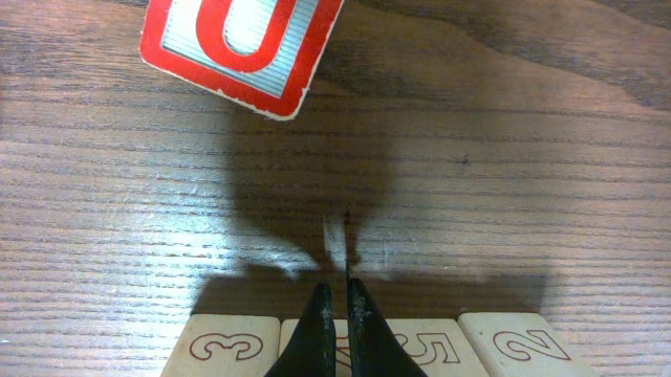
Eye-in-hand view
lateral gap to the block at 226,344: left: 31 millimeters
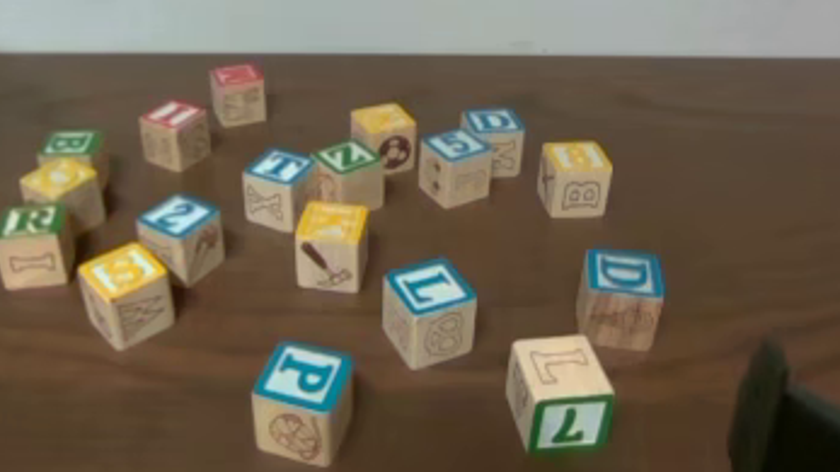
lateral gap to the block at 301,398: left: 13 millimeters
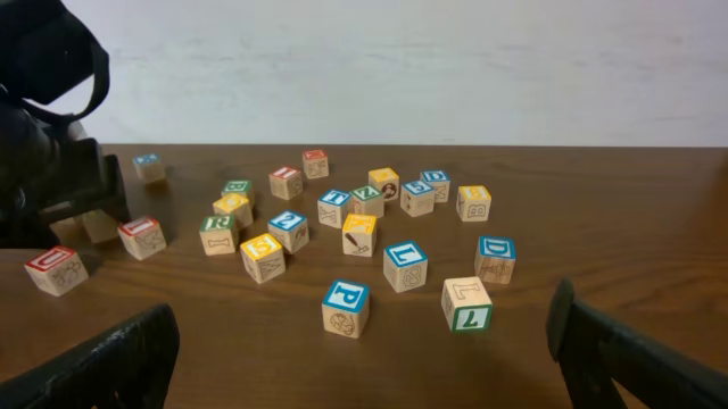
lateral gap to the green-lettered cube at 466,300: right: 81 millimeters
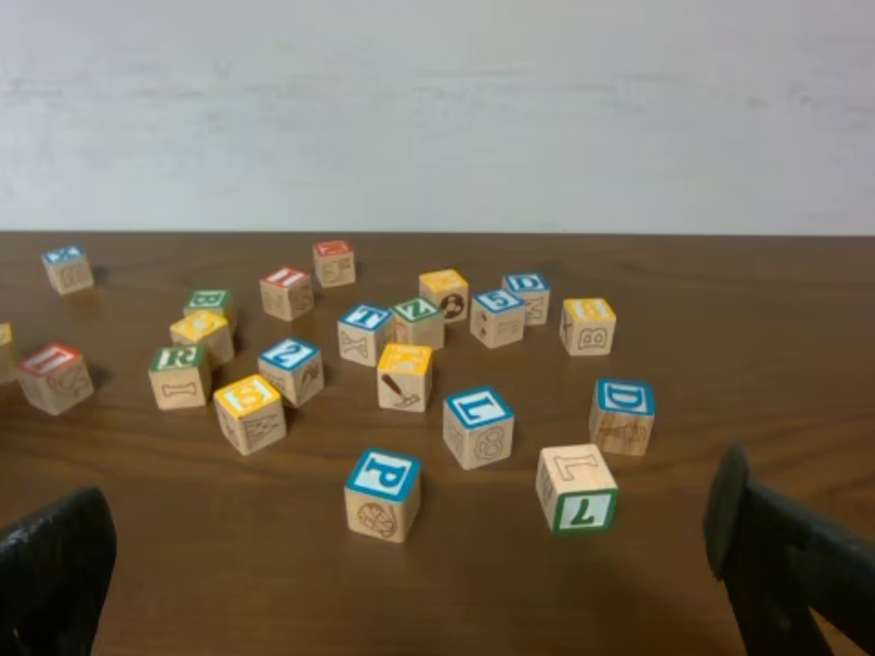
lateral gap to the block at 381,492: left: 13 millimeters
